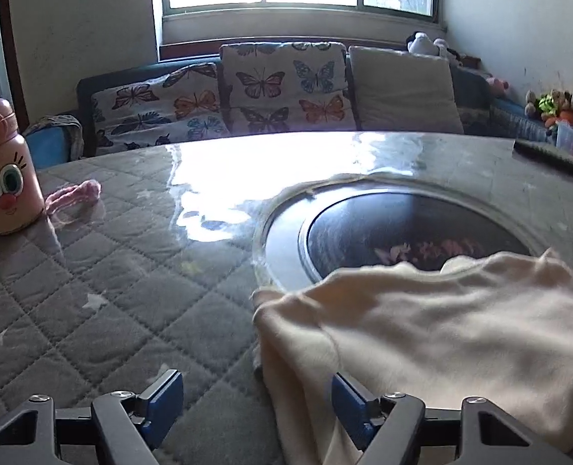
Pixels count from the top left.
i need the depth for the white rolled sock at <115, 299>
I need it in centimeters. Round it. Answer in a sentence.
This image doesn't seem to have a white rolled sock in it.
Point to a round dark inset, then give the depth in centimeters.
<396, 236>, 34 cm
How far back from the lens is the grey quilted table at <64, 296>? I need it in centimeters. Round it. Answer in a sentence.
The grey quilted table at <64, 296> sits 25 cm from the camera.
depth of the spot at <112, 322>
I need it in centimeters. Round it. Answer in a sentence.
Along the camera's viewing axis, the spot at <112, 322> is 23 cm out.
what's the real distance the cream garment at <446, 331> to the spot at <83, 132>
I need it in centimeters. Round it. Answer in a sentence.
From the cream garment at <446, 331> to the spot at <83, 132> it is 183 cm.
